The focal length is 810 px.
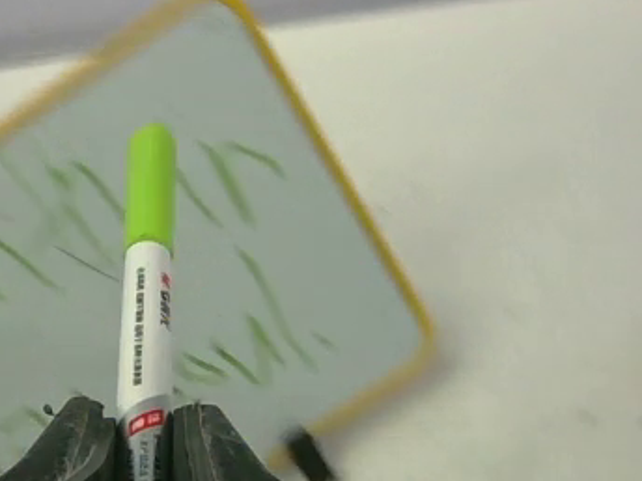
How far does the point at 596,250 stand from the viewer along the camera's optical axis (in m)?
0.458

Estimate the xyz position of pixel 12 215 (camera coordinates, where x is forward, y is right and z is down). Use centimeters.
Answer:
(33.8, -13.4, -1.2)

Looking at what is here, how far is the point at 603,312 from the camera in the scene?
1.421 feet

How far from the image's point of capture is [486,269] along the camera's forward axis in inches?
18.56

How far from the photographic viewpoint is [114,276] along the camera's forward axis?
35.8 cm

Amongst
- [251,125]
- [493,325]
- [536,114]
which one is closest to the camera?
[251,125]

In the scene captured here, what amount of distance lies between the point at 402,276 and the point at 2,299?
0.187 meters

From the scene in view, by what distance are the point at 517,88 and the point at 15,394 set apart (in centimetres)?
37.1

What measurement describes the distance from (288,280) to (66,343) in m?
0.107

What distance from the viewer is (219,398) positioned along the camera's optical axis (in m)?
0.387

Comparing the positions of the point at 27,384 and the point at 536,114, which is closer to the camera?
the point at 27,384

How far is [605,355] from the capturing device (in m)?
0.417

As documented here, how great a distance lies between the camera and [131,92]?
1.125 feet

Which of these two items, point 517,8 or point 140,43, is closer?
point 140,43

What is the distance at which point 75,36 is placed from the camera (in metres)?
0.791

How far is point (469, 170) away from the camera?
52.5 cm

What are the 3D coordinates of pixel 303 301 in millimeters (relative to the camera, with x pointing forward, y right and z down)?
(388, -10, 29)

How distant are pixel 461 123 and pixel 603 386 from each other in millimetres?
211

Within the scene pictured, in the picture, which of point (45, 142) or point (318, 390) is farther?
point (318, 390)

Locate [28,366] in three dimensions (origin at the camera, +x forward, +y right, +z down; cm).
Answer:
(35.4, -13.4, 5.8)

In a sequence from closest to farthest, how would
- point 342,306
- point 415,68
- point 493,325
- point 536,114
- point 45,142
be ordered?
point 45,142
point 342,306
point 493,325
point 536,114
point 415,68

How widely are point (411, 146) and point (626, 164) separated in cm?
12.8

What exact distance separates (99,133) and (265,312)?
0.113m
